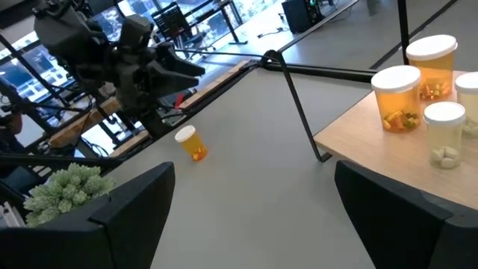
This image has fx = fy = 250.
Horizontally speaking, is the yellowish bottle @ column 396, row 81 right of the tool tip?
Yes
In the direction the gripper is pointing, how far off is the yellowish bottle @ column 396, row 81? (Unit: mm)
Approximately 163 millimeters.
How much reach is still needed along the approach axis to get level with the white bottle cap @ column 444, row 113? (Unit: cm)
10.0 centimeters forward.
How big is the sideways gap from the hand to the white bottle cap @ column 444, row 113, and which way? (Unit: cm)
About 16.2 centimeters right, I think.
